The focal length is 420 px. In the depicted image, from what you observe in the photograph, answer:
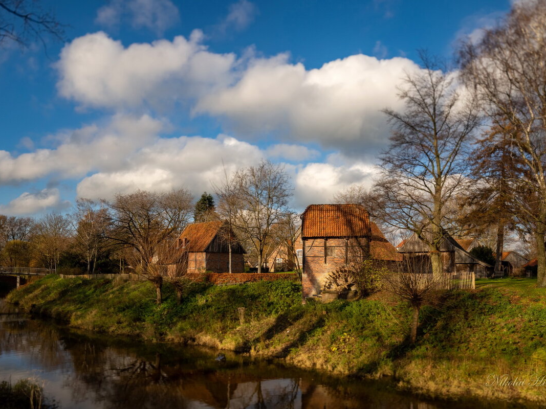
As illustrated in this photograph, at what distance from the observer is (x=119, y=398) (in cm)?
1377

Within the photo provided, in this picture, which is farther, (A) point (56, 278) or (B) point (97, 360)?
(A) point (56, 278)

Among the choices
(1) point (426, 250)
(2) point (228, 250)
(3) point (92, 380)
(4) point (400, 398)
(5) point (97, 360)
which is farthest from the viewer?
(2) point (228, 250)

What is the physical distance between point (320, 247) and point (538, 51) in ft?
50.2

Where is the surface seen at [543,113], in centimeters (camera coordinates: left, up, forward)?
(-1148, 387, 1750)

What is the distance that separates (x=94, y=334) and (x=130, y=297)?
16.1 ft

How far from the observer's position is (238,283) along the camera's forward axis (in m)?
29.9

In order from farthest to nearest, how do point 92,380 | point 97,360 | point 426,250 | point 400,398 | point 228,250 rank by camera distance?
point 228,250, point 426,250, point 97,360, point 92,380, point 400,398

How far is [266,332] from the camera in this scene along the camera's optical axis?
2132 centimetres

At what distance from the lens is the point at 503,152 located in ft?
70.0

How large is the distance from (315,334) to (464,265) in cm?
2366

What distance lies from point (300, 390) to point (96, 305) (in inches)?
863

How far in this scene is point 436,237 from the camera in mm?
21868

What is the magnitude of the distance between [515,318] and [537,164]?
7137 mm

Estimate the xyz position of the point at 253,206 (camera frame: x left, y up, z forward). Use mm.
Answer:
(1782, -165, 37439)

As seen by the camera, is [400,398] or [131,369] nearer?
[400,398]

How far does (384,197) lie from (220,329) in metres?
11.6

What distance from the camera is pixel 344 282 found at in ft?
79.6

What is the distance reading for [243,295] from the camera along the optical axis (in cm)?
2664

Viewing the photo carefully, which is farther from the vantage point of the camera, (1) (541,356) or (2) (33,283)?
(2) (33,283)

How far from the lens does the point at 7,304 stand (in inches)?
1700

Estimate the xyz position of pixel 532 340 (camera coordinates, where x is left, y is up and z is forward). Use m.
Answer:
(-9.38, -4.90, 14.89)

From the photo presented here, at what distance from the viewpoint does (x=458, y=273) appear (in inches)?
827
